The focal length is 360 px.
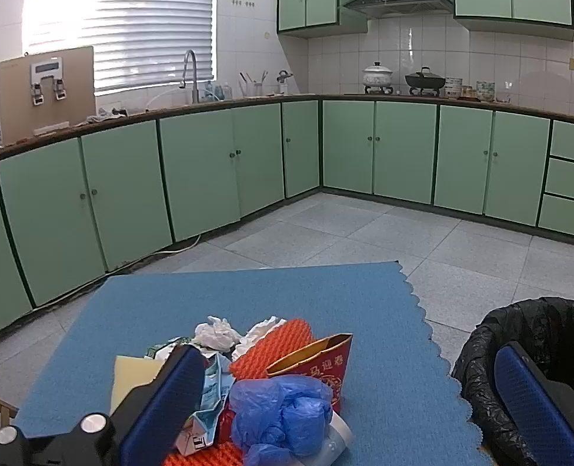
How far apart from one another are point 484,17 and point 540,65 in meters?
0.568

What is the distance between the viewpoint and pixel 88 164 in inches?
56.55

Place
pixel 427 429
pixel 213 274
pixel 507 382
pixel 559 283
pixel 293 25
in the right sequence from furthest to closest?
pixel 293 25 → pixel 559 283 → pixel 213 274 → pixel 427 429 → pixel 507 382

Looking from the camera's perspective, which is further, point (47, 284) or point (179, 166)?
point (179, 166)

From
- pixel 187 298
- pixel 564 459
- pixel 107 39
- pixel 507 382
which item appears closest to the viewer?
pixel 564 459

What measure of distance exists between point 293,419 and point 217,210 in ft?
6.170

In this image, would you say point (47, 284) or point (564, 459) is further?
point (47, 284)

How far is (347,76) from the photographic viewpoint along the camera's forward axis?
2.818 meters

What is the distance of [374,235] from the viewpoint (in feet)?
6.428

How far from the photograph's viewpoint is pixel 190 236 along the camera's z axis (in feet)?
6.441

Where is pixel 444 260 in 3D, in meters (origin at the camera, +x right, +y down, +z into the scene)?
(0.762, 0.131, 1.632)

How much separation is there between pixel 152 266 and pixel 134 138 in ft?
2.136

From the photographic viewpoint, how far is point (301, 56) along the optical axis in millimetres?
2932

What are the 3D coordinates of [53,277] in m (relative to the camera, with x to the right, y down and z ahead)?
(-1.088, 0.187, 1.404)

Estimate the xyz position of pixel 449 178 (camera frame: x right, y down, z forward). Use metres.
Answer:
(0.994, -0.344, 2.064)

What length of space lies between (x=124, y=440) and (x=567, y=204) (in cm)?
221.6

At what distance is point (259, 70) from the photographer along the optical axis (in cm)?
263.7

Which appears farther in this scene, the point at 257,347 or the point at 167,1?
the point at 167,1

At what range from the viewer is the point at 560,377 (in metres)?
0.405

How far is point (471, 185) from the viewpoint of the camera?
197.3 cm

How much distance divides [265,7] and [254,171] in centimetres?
146.4

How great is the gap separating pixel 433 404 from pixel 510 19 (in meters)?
2.185

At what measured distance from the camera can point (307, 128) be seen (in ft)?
8.205
